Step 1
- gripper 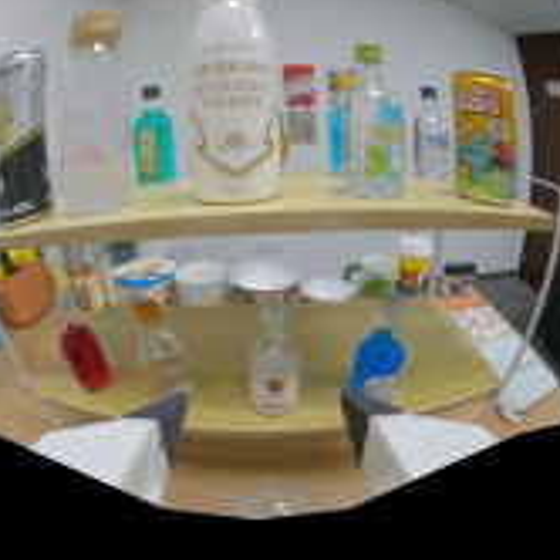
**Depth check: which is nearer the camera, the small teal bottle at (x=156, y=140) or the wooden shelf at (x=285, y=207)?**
The wooden shelf

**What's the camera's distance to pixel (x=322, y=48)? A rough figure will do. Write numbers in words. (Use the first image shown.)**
Fifty-nine inches

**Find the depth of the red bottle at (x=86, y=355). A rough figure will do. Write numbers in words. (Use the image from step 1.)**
Eight inches

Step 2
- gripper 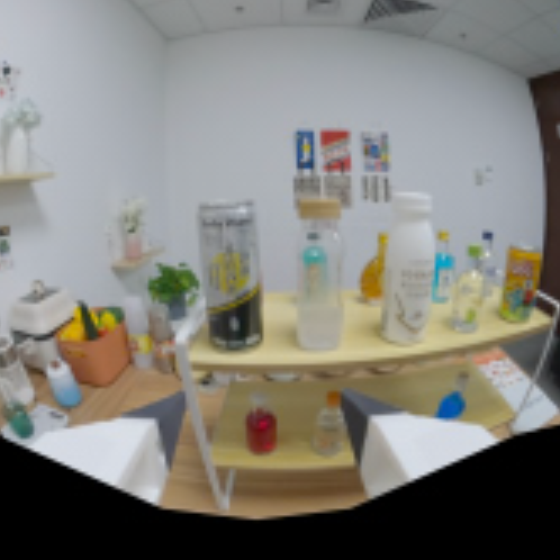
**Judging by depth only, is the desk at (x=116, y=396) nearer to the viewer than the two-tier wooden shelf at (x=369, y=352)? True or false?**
False

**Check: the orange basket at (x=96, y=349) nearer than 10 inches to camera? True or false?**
False

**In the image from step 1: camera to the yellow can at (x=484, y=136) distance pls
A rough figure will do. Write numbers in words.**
Six inches

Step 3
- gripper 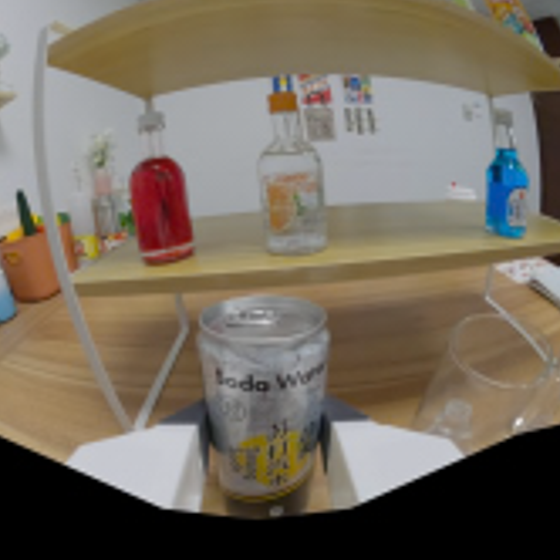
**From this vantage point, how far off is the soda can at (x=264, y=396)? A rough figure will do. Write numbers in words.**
Four inches

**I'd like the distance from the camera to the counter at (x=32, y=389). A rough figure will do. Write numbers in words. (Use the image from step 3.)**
Ten inches

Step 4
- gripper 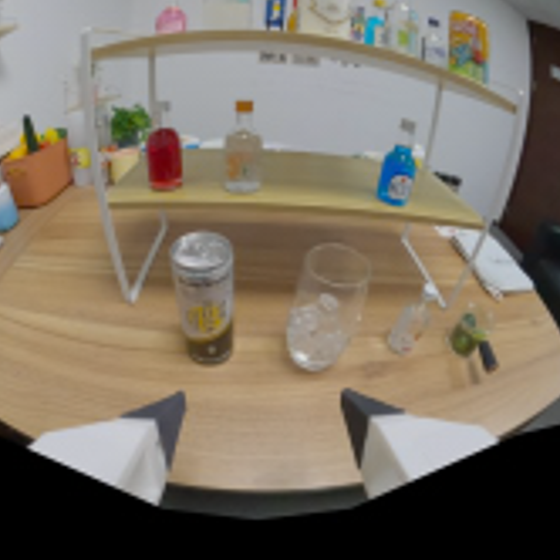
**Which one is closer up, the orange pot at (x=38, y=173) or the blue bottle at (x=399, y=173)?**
The blue bottle

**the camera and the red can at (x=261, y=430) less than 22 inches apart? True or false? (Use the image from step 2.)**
True

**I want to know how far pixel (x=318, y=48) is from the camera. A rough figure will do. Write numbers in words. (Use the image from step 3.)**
Eight inches

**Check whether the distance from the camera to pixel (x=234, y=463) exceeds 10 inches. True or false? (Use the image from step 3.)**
False

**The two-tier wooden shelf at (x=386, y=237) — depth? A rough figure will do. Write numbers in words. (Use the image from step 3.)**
Eight inches

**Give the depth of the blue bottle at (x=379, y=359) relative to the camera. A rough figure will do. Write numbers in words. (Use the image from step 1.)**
Eight inches

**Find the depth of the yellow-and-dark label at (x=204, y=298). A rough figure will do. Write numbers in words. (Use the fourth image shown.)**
Ten inches

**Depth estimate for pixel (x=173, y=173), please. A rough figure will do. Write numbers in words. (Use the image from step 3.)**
Six inches

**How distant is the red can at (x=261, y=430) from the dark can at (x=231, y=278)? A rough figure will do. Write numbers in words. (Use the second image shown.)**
Eight inches

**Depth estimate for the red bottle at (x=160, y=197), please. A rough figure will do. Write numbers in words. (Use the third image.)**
Six inches

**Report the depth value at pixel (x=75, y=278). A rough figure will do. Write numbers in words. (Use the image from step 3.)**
Seven inches

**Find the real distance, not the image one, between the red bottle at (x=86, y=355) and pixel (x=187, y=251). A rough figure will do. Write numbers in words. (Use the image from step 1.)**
Seventy-seven inches

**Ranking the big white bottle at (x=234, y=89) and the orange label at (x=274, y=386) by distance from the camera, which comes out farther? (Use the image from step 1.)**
The orange label

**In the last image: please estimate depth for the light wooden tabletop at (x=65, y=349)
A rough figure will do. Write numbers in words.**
Twelve inches

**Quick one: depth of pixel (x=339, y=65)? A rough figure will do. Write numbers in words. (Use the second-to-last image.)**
Ten inches

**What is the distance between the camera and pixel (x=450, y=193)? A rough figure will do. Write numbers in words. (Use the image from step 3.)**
Twenty-three inches

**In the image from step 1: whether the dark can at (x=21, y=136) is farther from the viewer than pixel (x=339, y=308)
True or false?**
False

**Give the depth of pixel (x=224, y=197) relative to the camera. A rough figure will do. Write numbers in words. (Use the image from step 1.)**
Six inches

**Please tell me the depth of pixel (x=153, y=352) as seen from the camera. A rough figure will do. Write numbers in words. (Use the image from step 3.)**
Fourteen inches

